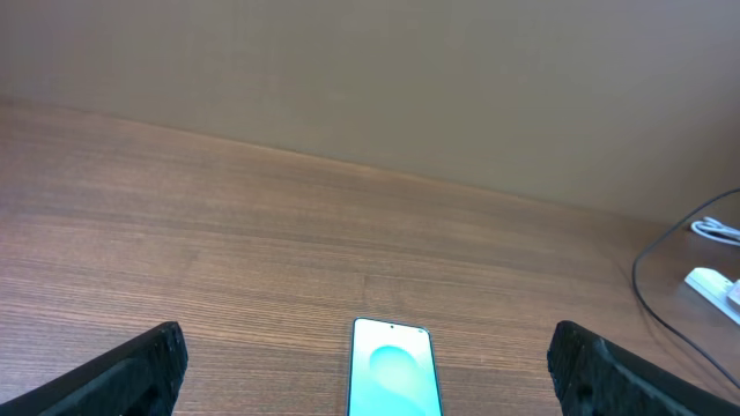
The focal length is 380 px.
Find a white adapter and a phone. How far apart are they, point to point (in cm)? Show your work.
White adapter: at (710, 283), depth: about 52.6 cm
Phone: at (394, 387), depth: about 27.7 cm
Offset in the image plane: about 46.5 cm
Depth offset = 52.6 - 27.7 = 24.9 cm
Distance = sqrt(offset in the image plane^2 + depth offset^2) = sqrt(46.5^2 + 24.9^2) = 52.7 cm
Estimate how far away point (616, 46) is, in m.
0.567
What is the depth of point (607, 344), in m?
0.078
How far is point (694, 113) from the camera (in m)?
0.639
